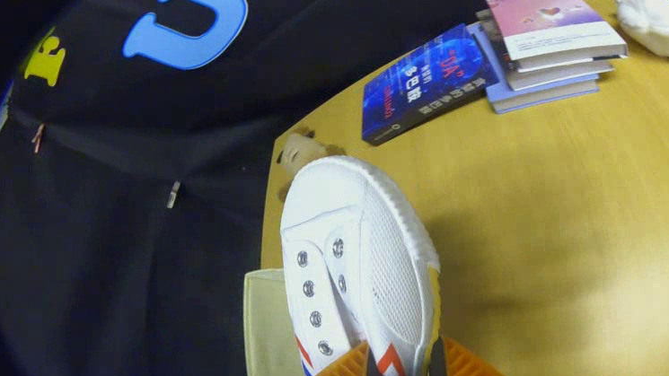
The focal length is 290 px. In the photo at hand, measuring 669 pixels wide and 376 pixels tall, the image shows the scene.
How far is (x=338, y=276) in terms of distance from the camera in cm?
13.2

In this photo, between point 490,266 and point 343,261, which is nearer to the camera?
point 343,261

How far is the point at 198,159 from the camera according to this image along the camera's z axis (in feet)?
3.40

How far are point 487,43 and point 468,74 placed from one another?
0.373 ft

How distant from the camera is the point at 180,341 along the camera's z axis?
76.3cm

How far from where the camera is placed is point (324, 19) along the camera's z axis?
0.58 m

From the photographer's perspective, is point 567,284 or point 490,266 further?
point 490,266

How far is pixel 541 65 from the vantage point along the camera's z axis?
10.75 inches

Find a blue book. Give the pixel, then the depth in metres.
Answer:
(425,81), 0.434 metres

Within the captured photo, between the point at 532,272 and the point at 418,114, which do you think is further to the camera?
the point at 418,114

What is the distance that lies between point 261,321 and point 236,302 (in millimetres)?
619

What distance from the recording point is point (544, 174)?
29.1 centimetres

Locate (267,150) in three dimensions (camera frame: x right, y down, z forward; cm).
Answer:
(-25.4, -16.3, 107.6)

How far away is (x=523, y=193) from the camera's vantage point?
305 mm

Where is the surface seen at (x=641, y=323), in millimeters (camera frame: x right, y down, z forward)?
(292, 145, 135)

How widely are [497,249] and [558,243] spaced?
76 mm

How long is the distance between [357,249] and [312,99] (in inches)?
31.25

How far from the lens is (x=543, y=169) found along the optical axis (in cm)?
29.4
